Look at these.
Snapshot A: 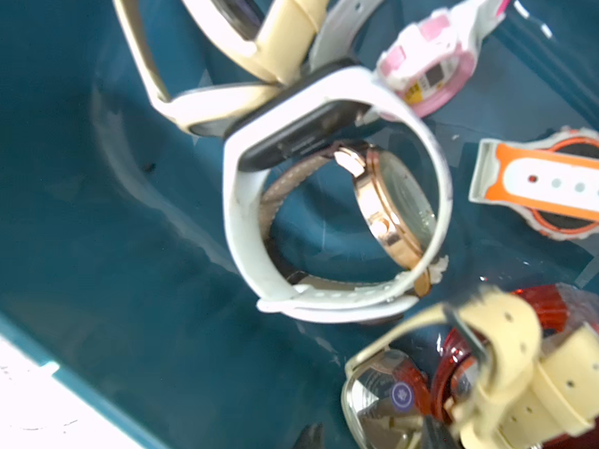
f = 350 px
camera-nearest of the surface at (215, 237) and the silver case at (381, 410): the silver case at (381, 410)
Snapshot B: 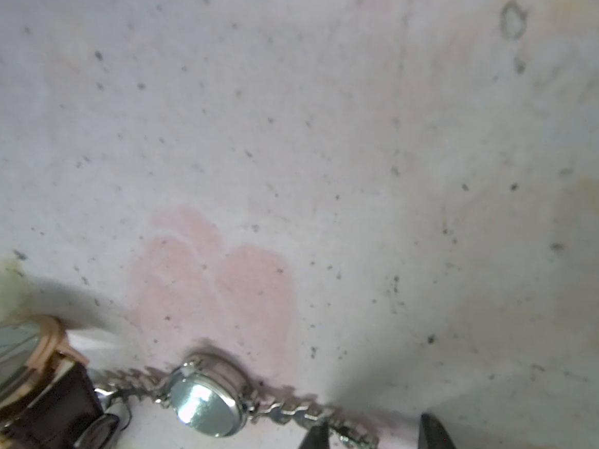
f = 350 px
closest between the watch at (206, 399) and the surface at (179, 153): the surface at (179, 153)
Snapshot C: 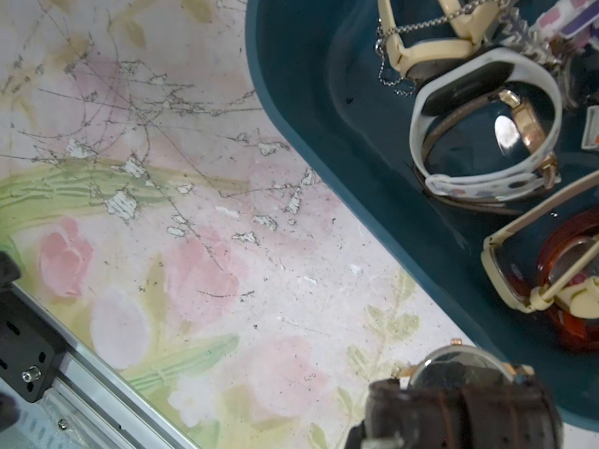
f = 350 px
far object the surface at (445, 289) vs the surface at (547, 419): the surface at (445, 289)
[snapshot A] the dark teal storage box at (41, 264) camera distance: 0.117 m
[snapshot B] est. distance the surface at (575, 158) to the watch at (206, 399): 0.110 m
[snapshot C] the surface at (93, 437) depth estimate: 0.343 m
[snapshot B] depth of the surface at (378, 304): 0.079 m
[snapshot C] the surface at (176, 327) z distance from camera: 0.290 m
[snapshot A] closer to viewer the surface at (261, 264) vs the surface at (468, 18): the surface at (468, 18)
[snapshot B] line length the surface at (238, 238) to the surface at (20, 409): 0.074 m
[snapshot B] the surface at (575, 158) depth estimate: 0.053 m
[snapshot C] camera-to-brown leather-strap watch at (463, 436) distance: 0.060 m
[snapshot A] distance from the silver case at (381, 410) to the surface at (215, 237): 0.091 m
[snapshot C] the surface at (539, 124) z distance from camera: 0.136 m
